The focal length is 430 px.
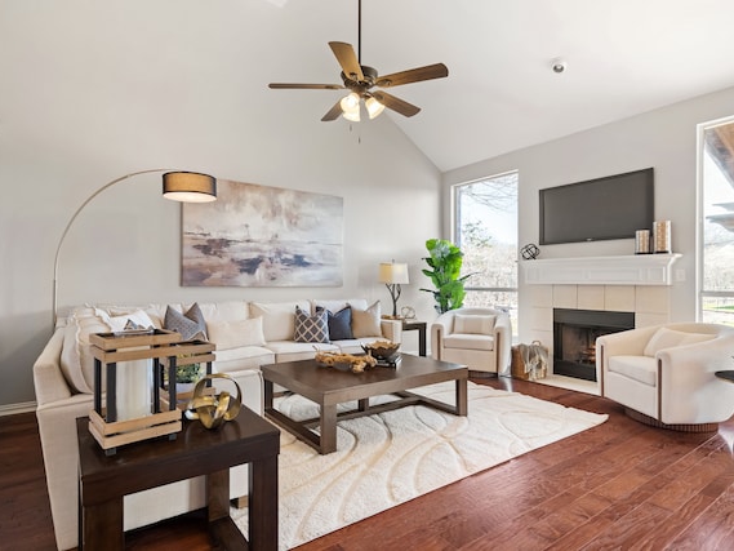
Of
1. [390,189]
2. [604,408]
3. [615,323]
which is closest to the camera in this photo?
[604,408]

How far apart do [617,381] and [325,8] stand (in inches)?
174

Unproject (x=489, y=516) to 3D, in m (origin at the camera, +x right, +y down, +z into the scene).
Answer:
(0.58, 1.15, 2.07)

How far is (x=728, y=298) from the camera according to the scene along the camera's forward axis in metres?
4.02

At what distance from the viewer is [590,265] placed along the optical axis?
4.83 m

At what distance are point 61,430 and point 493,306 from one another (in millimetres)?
5313

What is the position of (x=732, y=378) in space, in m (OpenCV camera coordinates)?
(2.41, 0.68, 2.88)

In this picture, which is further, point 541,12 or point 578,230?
point 578,230

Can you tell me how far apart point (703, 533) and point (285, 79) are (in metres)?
5.30

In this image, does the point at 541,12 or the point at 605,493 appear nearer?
the point at 605,493

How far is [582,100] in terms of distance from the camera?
467cm

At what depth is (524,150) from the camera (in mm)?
5661

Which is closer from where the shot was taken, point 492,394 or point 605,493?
point 605,493

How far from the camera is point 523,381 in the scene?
485 cm

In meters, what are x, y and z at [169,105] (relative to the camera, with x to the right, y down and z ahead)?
(-2.05, -1.77, 4.47)

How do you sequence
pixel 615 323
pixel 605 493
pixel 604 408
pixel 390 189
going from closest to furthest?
pixel 605 493 → pixel 604 408 → pixel 615 323 → pixel 390 189

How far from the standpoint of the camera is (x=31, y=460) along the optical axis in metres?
2.75

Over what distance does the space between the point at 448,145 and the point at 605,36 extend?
8.34 feet

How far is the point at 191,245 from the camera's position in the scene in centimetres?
459

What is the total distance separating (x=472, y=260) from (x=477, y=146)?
1.61 m

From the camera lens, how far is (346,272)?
5.76m

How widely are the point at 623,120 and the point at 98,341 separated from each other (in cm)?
528

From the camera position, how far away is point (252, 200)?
4.98m
